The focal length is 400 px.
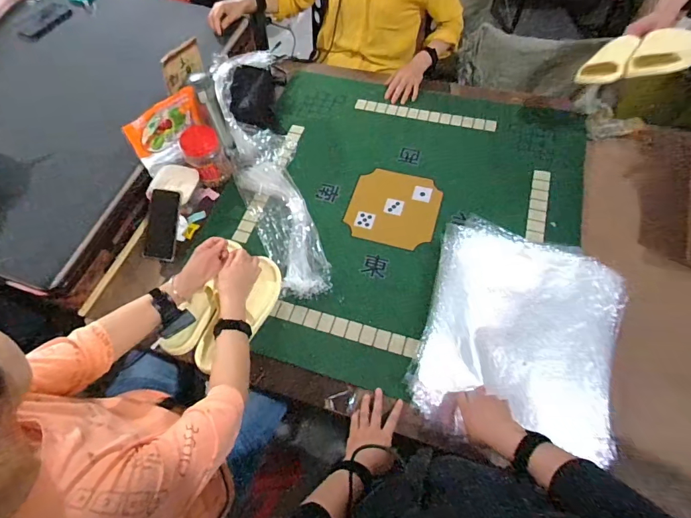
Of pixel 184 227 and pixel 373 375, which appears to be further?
pixel 184 227

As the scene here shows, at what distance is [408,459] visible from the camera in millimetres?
571

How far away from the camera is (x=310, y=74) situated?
1.151 metres

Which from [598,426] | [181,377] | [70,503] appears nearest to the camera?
[70,503]

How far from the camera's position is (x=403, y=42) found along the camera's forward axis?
1.140 metres

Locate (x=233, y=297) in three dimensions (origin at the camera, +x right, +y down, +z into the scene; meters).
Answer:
(-0.215, 0.073, 0.756)

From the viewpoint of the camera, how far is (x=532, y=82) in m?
1.208

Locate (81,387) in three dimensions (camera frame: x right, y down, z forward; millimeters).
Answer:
(-422, 205, 634)

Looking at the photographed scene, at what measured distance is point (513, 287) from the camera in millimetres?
766

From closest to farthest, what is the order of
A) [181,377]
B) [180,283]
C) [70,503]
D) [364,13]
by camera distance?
[70,503] < [180,283] < [181,377] < [364,13]

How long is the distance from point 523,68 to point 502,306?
2.701ft

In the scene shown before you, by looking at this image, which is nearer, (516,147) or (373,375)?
(373,375)

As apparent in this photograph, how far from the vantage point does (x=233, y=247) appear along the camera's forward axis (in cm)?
89.3

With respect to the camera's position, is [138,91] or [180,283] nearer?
[180,283]

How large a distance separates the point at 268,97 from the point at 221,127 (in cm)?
19.7

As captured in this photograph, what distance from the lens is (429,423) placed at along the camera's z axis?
688 millimetres

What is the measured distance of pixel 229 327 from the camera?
716mm

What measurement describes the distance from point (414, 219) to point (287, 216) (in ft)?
0.964

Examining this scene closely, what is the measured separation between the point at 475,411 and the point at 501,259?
0.308 meters

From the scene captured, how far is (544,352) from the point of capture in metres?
0.726

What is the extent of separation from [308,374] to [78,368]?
1.259 ft

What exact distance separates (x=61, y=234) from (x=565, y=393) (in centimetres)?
109.2

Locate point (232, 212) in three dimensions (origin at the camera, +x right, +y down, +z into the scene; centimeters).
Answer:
(-27.3, -11.1, 95.5)
